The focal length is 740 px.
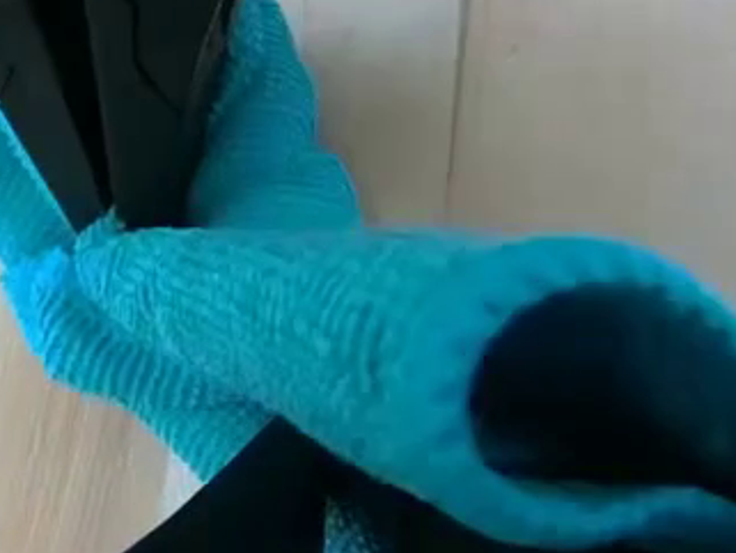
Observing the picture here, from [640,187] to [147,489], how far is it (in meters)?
0.092

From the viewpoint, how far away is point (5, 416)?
12.9 cm

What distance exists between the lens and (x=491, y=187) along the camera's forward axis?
0.122 m

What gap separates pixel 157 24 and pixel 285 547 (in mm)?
56

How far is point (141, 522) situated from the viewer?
4.70 inches

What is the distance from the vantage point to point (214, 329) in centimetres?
7.3

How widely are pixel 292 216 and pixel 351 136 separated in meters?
0.026

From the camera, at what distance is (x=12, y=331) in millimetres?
134

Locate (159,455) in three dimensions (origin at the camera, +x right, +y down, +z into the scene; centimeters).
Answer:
(-3.5, 3.0, 12.2)

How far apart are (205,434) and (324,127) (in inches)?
2.29

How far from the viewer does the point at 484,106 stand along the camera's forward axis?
12.6 centimetres

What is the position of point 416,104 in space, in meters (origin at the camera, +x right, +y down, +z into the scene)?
(0.008, -0.029, 0.128)

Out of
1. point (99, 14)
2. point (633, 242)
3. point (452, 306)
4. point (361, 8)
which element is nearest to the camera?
point (452, 306)

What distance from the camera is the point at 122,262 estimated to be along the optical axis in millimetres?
92

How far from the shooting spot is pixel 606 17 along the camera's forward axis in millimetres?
126

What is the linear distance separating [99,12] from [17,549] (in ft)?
0.307

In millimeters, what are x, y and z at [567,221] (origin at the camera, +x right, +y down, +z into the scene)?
(30, -8, 119)

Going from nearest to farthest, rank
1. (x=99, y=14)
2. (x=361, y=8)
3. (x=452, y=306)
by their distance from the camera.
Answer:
(x=452, y=306), (x=99, y=14), (x=361, y=8)

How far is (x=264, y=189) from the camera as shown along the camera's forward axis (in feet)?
0.365

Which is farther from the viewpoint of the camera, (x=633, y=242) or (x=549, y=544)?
(x=633, y=242)

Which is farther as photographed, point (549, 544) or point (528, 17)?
point (528, 17)

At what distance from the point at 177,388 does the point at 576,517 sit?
0.057 m

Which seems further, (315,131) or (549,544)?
(315,131)
